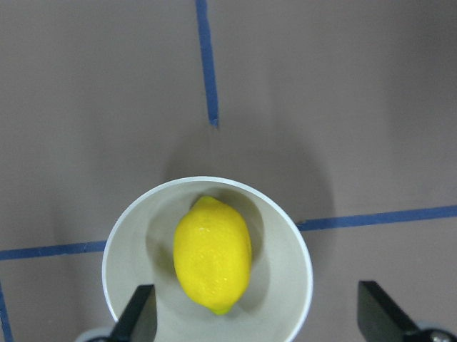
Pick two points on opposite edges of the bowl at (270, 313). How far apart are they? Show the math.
True size ≈ 14.5 cm
Edges: (103, 258), (309, 258)
Apparent size = 309 - 103 = 206 px
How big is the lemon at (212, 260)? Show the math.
True size ≈ 8.7 cm
Edges: (212, 197), (212, 311)
Apparent size = 311 - 197 = 114 px
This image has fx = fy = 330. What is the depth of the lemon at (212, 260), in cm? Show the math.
Depth = focal length × true size / apparent size = 330 × 8.7 / 114 = 25.2 cm
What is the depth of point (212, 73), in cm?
27.9
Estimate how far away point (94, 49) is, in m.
0.28
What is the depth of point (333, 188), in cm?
28.4
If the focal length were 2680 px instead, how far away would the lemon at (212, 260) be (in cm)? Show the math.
Depth = focal length × true size / apparent size = 2680 × 8.7 / 114 = 204.5 cm
